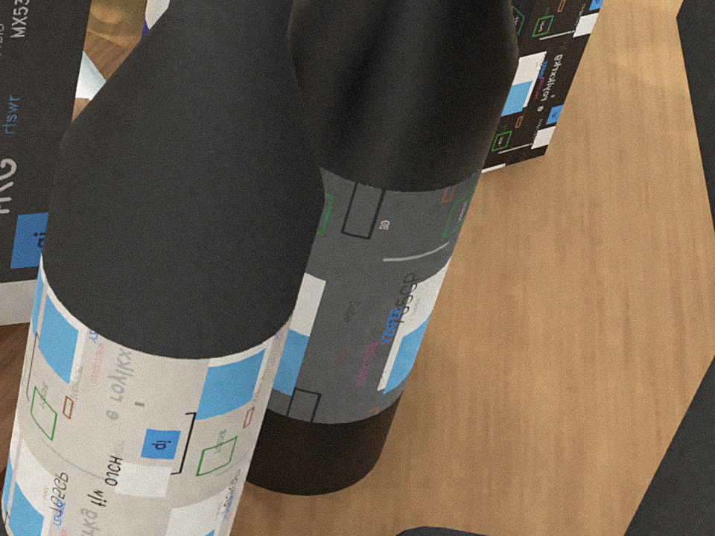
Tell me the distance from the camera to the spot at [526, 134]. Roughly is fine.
About 86 cm.
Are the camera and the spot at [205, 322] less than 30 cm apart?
No.
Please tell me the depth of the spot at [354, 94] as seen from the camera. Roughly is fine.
About 57 cm.
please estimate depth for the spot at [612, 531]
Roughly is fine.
About 71 cm.
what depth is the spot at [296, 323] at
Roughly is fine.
About 63 cm.
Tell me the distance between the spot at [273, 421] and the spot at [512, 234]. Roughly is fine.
About 21 cm.
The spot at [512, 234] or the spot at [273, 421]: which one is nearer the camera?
The spot at [273, 421].
